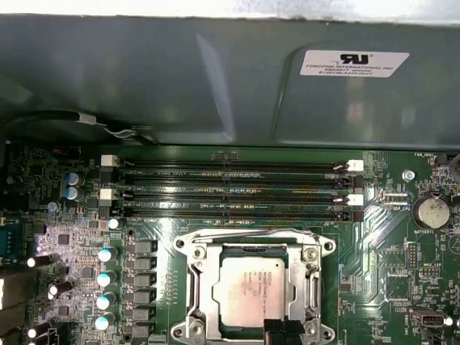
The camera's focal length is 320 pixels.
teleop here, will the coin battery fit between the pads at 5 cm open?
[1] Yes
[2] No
[1] Yes
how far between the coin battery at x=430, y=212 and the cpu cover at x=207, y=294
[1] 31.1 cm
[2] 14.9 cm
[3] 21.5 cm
[2] 14.9 cm
